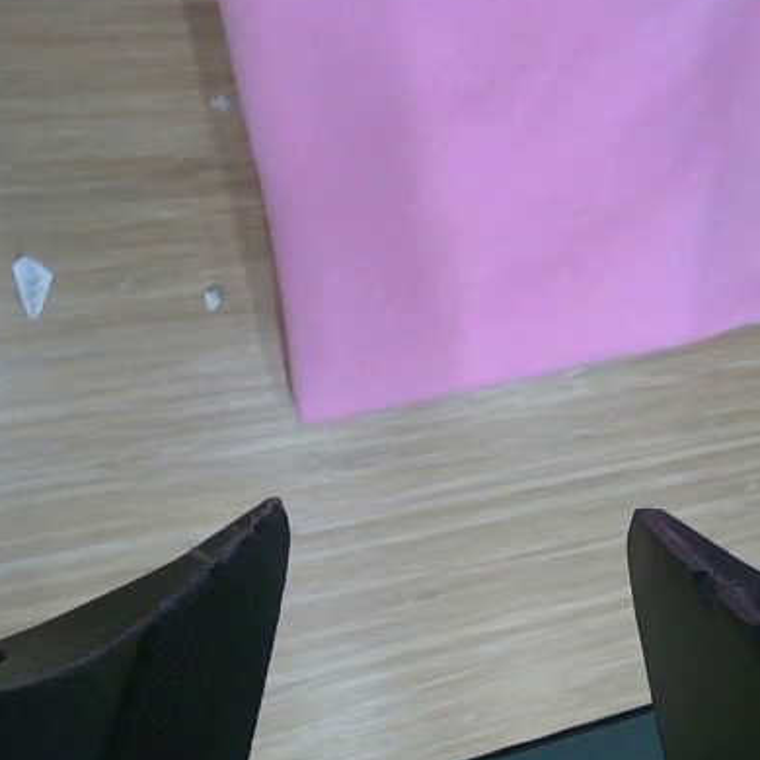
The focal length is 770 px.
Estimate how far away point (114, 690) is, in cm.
7.3
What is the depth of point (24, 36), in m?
0.186
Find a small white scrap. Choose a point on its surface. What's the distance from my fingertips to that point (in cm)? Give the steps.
Where the fingertips would meet: at (463, 521), depth ≈ 14.9 cm
Small white scrap: at (36, 277), depth ≈ 20.7 cm
Forward = object depth − fingertip depth = 20.7 − 14.9 = 5.8 cm
Right of the fingertips ≈ -11.8 cm
Down from the fingertips ≈ -5.9 cm
Distance = √(forward² + right² + down²) = √(5.8² + (-11.8)² + (-5.9)²) = 14.4 cm
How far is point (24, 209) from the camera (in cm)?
20.0
